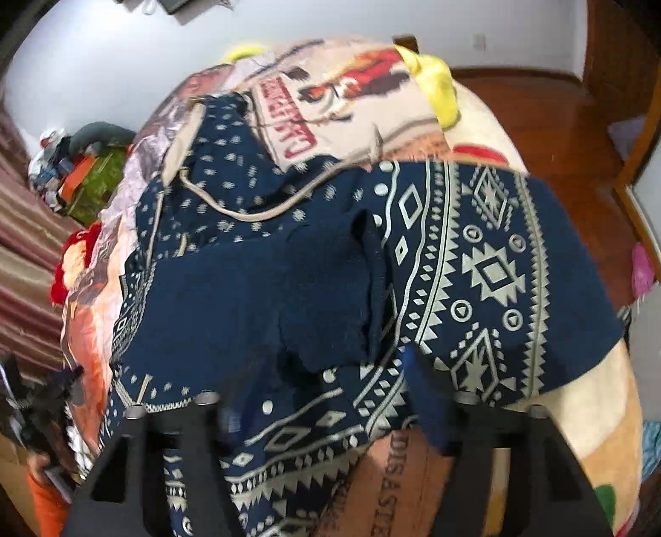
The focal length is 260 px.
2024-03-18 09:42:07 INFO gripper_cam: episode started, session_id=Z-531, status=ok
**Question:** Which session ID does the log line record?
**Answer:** The session ID recorded is Z-531.

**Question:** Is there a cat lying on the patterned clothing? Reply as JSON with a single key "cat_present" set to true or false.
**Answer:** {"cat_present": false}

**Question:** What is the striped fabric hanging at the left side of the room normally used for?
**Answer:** It looks like a curtain, which is normally used to cover a window and block light.

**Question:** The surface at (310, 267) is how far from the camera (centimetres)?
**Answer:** Approx. 13.4 centimetres

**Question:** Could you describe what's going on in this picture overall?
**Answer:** A navy garment with cream geometric patterns and a drawstring is spread out on a colourful printed cover in a room. Dark gripper jaws reach in from the bottom edge of the view. A reddish-brown floor, a pale wall and a striped curtain can be seen in the background.

